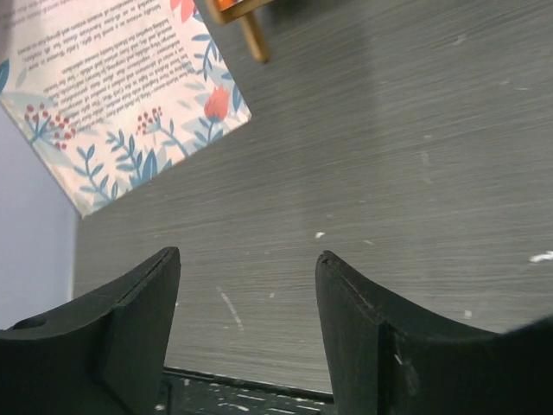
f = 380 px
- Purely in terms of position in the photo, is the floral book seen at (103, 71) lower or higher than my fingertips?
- Higher
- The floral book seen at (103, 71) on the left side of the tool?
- Yes
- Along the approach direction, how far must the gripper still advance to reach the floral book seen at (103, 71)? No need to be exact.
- About 0.13 meters
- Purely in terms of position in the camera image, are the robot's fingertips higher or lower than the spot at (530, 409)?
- Higher
